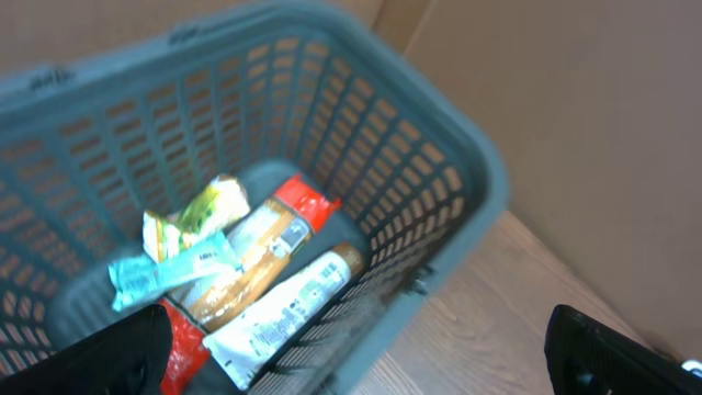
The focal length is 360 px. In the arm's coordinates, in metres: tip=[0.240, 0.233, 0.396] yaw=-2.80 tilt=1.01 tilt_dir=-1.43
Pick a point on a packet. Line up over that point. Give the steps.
Packet: at (249, 339)
Where the gripper would land: (250, 381)
Offset right in the image ≈ -0.009 m
Offset up in the image ≈ 0.041 m
Image right, in the arm's axes = (cos(yaw), sin(yaw)) = (cos(-2.80), sin(-2.80)) = (-0.942, -0.335)
Image up, in the arm's axes = (-sin(yaw), cos(yaw)) = (0.335, -0.942)
Move = offset right × image right + offset up × image up = -0.009 × (-0.942, -0.335) + 0.041 × (0.335, -0.942) = (0.022, -0.036) m
Goal = tip + move = (0.240, 0.233) + (0.022, -0.036) = (0.262, 0.197) m
Distance to move = √(0.022² + (-0.036)²) = 0.042 m
Already lined up (within 0.02 m)? 0.042 ≥ 0.02, so no
